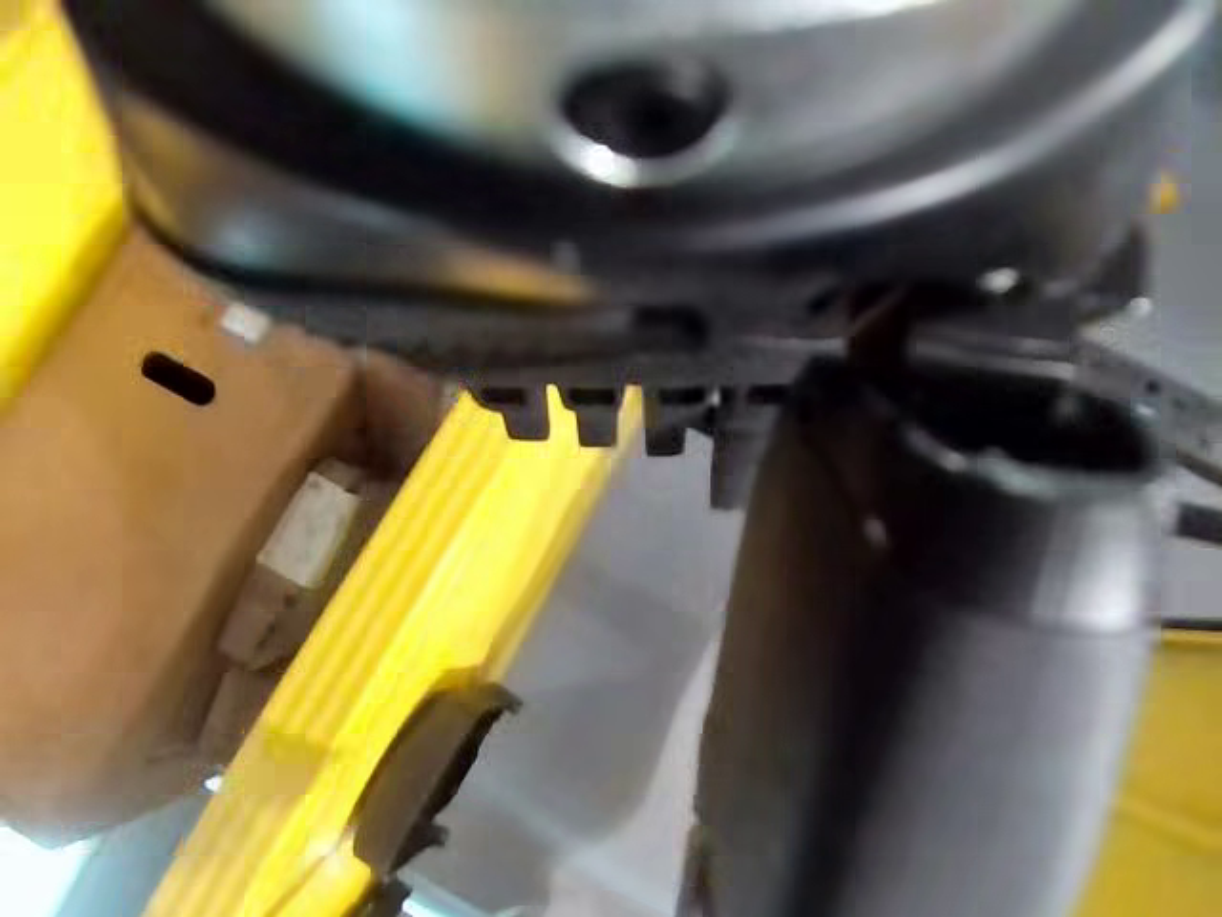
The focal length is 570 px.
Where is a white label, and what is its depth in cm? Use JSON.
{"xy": [312, 530], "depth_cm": 52.5}
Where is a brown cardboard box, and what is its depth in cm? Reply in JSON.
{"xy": [142, 495], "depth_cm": 50.8}
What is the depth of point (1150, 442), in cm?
4.6
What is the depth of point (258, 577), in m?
0.52
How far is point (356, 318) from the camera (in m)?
0.07
